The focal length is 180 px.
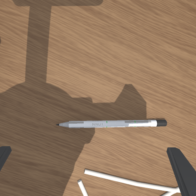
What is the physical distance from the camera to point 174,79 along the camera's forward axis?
0.230 m

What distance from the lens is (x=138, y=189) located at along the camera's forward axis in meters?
0.234

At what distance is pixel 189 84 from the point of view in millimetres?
232

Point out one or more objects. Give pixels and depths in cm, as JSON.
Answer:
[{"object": "pen", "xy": [114, 124], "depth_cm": 21.9}]

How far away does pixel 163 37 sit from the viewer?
22.7 cm

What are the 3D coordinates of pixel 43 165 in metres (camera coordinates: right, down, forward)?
(-0.068, 0.084, 0.225)

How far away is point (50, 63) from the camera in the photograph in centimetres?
22.1

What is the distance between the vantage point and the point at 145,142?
0.232 m

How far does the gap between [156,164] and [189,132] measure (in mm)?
62

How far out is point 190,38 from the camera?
22.9 centimetres

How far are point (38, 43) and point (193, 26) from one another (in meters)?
0.200

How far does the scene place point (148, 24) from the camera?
0.225 metres

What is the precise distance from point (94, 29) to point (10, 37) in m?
0.100

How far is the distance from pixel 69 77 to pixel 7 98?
0.253 feet

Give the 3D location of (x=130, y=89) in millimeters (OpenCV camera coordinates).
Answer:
(42, -11, 228)
